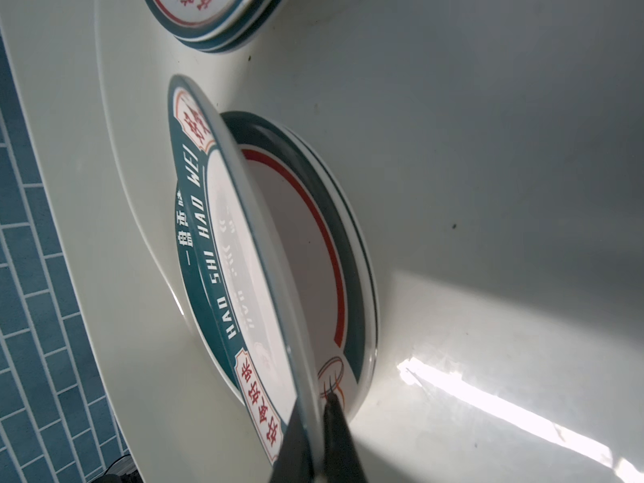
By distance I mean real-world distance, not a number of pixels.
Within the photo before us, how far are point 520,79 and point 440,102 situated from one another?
0.85 inches

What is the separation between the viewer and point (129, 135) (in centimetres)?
20.1

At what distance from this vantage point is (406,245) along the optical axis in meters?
0.114

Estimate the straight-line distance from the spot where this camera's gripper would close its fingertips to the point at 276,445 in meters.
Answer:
0.072

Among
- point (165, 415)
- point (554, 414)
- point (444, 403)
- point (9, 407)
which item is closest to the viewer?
point (554, 414)

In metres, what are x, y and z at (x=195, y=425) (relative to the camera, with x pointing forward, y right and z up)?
(0.215, -0.104, -0.142)

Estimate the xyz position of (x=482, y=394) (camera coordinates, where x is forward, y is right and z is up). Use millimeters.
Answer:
(107, 63, -56)

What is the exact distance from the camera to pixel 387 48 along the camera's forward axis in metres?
0.103

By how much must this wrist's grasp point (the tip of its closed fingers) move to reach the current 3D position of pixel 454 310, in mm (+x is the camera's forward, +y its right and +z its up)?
(15, 56, 29)

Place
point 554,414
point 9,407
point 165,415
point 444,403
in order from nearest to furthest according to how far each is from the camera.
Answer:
point 554,414
point 444,403
point 165,415
point 9,407

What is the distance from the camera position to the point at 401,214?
0.112 m

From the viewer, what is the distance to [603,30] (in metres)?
0.070

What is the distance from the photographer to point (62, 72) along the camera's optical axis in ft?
0.568

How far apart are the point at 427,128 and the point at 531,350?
8.0cm

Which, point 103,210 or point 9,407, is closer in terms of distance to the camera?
point 103,210

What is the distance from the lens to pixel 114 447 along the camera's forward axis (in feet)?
2.193

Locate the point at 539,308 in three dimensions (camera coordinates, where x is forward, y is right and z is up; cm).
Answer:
(9.0, 7.0, -2.0)

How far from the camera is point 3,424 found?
1.630 feet

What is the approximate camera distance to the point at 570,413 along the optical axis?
0.089 metres

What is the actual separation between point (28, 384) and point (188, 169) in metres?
0.709

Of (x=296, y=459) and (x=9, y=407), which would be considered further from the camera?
(x=9, y=407)

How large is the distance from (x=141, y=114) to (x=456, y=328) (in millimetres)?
241

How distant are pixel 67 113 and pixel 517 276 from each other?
0.868 ft

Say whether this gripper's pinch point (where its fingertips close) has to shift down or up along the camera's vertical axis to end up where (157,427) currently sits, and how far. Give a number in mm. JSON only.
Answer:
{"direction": "down", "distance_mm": 87}

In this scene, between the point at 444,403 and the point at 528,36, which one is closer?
the point at 528,36

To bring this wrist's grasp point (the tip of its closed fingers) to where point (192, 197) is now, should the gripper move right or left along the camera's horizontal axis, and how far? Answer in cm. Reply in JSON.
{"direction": "left", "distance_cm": 7.4}

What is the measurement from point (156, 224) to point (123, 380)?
0.122m
